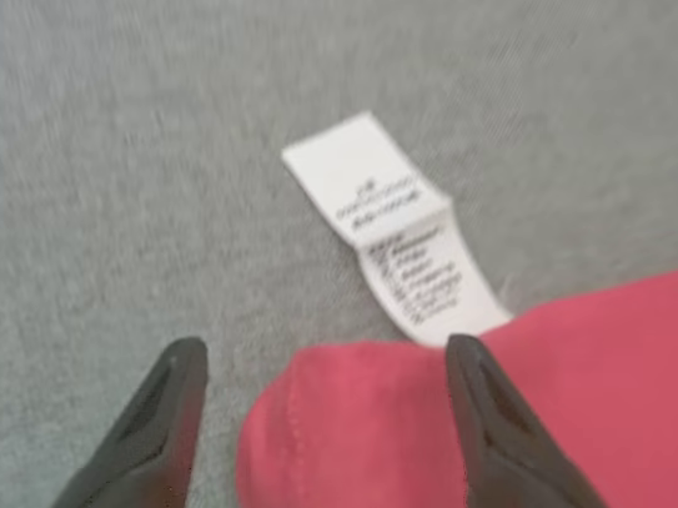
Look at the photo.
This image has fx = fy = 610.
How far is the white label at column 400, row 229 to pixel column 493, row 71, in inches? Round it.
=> roughly 2 in
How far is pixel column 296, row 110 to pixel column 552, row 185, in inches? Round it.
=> roughly 3 in
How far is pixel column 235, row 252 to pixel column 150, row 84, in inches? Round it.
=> roughly 2 in
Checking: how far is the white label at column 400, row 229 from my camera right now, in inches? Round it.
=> That's 6 in.
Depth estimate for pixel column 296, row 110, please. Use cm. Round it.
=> 16 cm, roughly.
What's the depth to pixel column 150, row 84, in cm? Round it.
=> It's 16 cm away.
